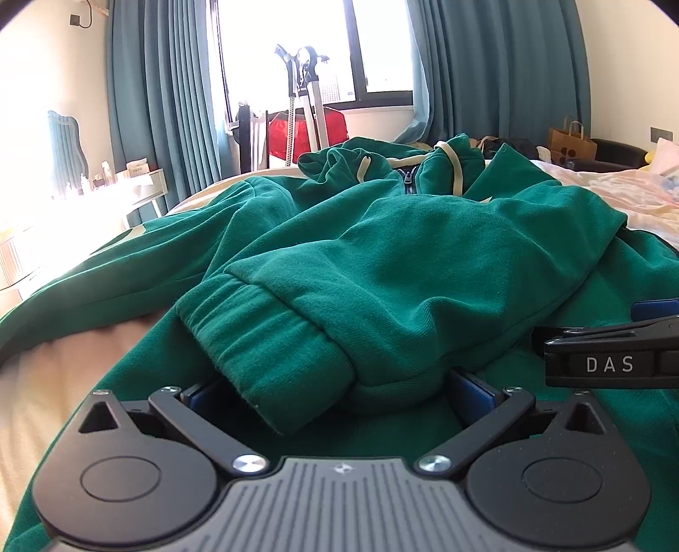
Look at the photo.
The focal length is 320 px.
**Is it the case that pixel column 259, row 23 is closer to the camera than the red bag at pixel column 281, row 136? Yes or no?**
No

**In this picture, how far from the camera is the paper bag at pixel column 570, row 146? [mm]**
1308 millimeters

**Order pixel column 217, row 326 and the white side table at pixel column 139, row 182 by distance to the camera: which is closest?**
Pixel column 217, row 326

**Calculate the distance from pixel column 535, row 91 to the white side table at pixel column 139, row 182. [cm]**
237.9 centimeters

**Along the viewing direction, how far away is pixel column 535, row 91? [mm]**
1425 millimeters

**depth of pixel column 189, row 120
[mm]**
1494 millimeters

